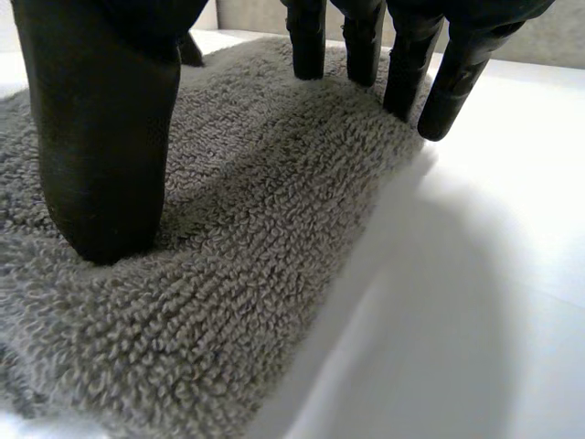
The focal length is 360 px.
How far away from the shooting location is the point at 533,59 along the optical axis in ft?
1.750

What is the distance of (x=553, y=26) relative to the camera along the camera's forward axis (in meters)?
0.504
